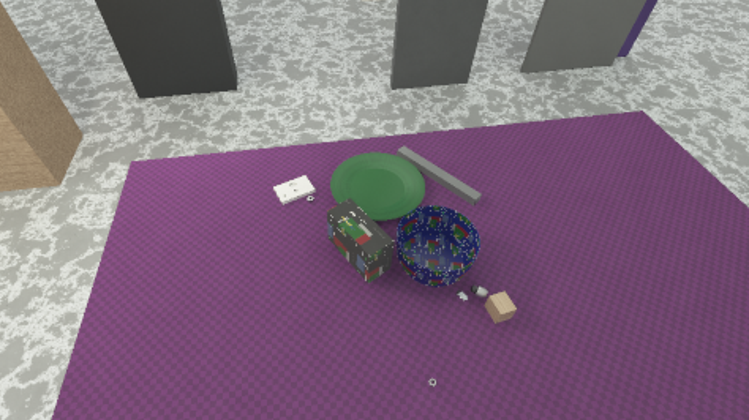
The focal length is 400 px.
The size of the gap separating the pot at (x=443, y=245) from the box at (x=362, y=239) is 0.5 inches.
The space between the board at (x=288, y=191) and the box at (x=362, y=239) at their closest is 6.2 inches.
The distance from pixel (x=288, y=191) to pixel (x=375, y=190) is 9.7 inches.
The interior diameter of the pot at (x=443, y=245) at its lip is 7.3 inches.
